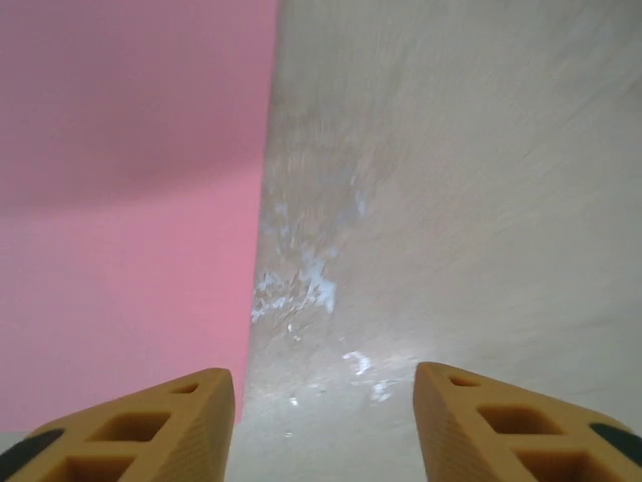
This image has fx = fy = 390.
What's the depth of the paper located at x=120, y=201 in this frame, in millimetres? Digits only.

157

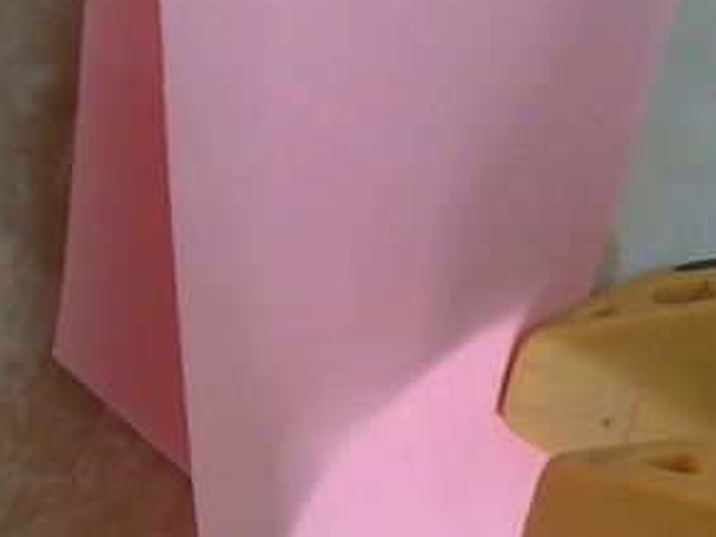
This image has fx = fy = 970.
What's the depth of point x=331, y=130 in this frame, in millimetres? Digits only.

98

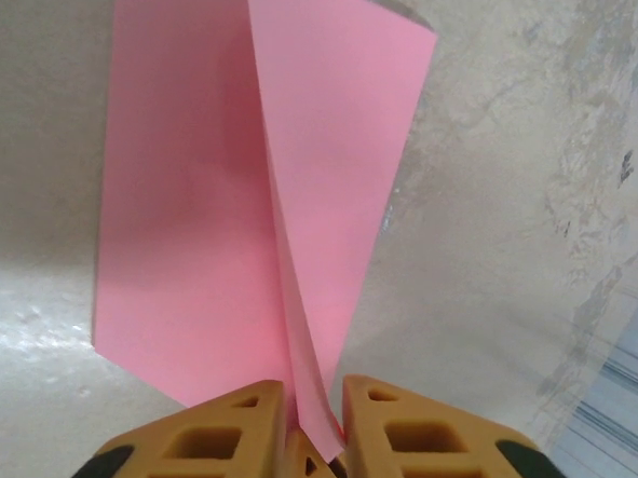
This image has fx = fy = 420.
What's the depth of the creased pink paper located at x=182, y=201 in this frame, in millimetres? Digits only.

107

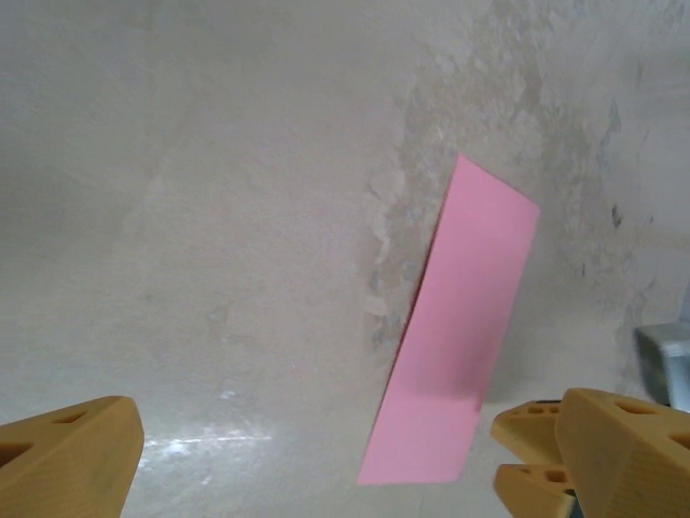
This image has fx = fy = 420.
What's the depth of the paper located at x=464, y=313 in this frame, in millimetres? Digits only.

271

